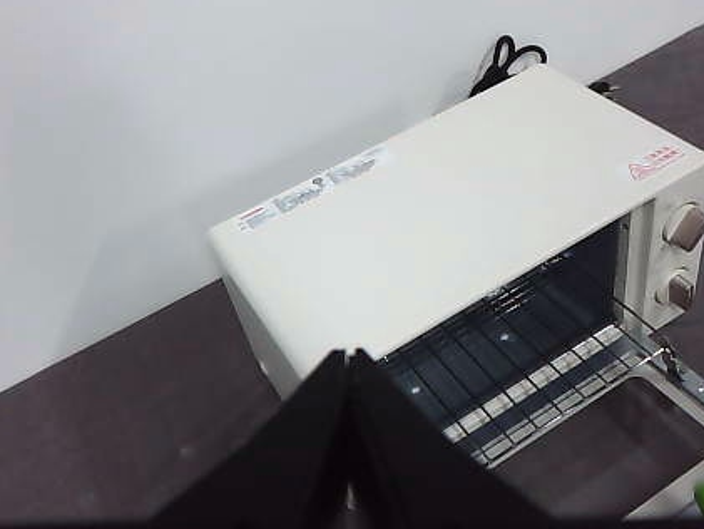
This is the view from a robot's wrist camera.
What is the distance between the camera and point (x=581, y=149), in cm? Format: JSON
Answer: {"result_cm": 61.1}
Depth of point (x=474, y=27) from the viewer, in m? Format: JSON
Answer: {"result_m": 0.878}
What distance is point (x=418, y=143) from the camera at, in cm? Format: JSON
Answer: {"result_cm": 65.4}
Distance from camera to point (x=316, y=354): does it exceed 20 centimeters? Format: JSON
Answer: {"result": true}
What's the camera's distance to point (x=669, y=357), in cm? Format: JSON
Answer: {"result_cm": 66.7}
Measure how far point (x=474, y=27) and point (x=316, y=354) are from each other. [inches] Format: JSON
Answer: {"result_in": 20.6}
